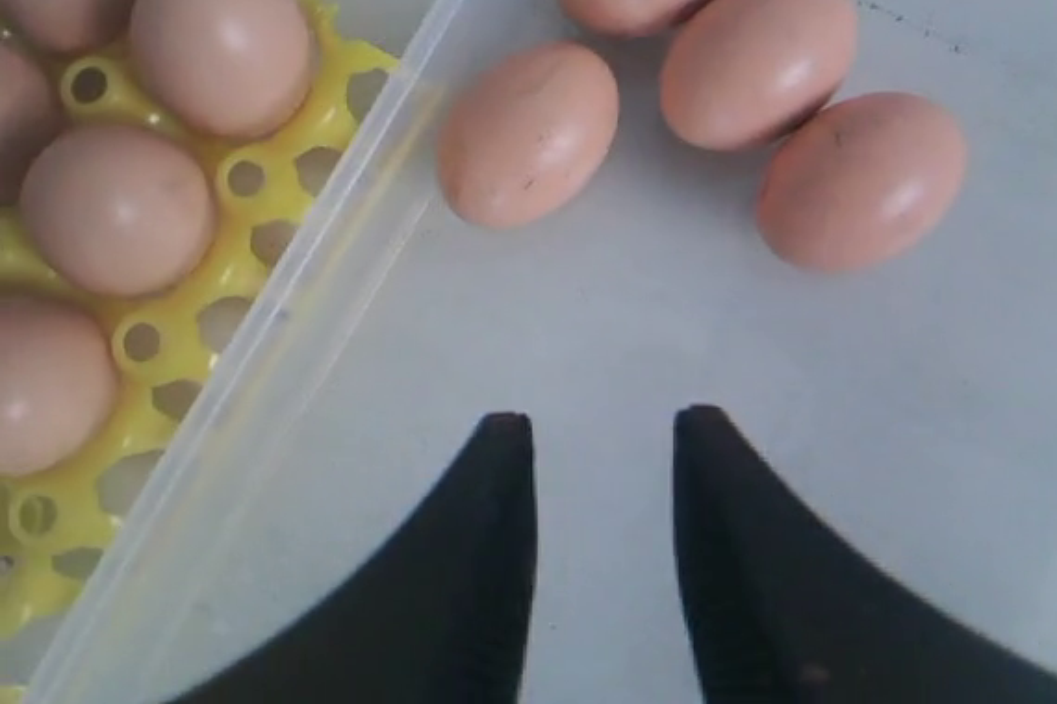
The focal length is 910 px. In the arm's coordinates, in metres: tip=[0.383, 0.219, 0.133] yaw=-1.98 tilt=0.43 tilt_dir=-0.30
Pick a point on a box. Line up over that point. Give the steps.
Box: at (970, 402)
Going straight down, the gripper lands at: (611, 372)
Error right in the image ≈ 0.103 m
Error up in the image ≈ -0.007 m
Image right, in the arm's axes = (cos(yaw), sin(yaw)) = (cos(-1.98), sin(-1.98)) = (-0.398, -0.917)
Image up, in the arm's axes = (-sin(yaw), cos(yaw)) = (0.917, -0.398)
Move = error right × image right + error up × image up = 0.103 × (-0.398, -0.917) + (-0.007) × (0.917, -0.398) = (-0.047, -0.092) m
Target = tip + move = (0.383, 0.219) + (-0.047, -0.092) = (0.336, 0.127) m
Distance to move = √((-0.047)² + (-0.092)²) = 0.103 m
Lined up before the move (within 0.02 m)? 0.103 ≥ 0.02, so no
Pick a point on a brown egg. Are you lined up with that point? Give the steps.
Brown egg: at (529, 128)
Going straight down, the gripper lands at: (611, 372)
Error right in the image ≈ -0.022 m
Error up in the image ≈ 0.066 m
Image right, in the arm's axes = (cos(yaw), sin(yaw)) = (cos(-1.98), sin(-1.98)) = (-0.398, -0.917)
Image up, in the arm's axes = (-sin(yaw), cos(yaw)) = (0.917, -0.398)
Move = error right × image right + error up × image up = -0.022 × (-0.398, -0.917) + 0.066 × (0.917, -0.398) = (0.069, -0.006) m
Target = tip + move = (0.383, 0.219) + (0.069, -0.006) = (0.452, 0.213) m
Distance to move = √(0.069² + (-0.006)²) = 0.069 m
Lined up (within 0.02 m)? 0.069 ≥ 0.02, so no
